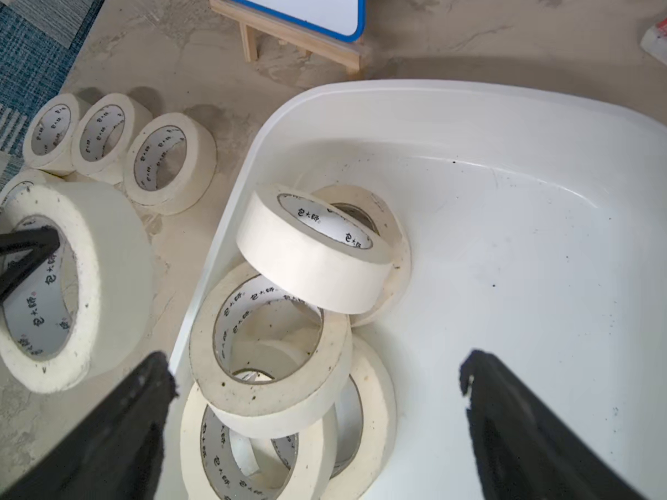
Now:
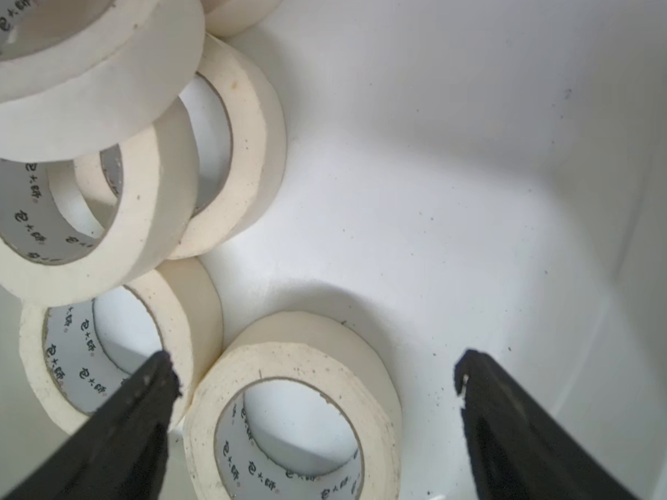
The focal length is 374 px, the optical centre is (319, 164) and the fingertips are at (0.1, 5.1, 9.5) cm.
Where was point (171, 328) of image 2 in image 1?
out of view
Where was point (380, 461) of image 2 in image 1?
out of view
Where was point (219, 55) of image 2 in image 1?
[357, 355]
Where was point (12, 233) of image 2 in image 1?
[213, 476]
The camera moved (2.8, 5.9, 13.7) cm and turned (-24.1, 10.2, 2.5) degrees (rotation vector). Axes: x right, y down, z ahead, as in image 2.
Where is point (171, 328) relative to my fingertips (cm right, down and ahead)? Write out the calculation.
Same point in image 1: out of view, so can't triangulate
Depth by eye ≈ 20.7 cm
Right of the camera ≈ -8.2 cm
Down from the camera ≈ 8.4 cm
From the fingertips = (right, down, depth) − fingertips = (-8.2, 8.4, 20.7) − (0.1, 5.1, 9.5) = (-8.3, 3.3, 11.2) cm
Between the fingers? no
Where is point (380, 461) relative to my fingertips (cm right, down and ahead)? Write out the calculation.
Same point in image 1: out of view, so can't triangulate
Depth by eye ≈ 18.7 cm
Right of the camera ≈ 3.0 cm
Down from the camera ≈ 13.9 cm
From the fingertips = (right, down, depth) − fingertips = (3.0, 13.9, 18.7) − (0.1, 5.1, 9.5) = (2.9, 8.8, 9.2) cm
Between the fingers? no
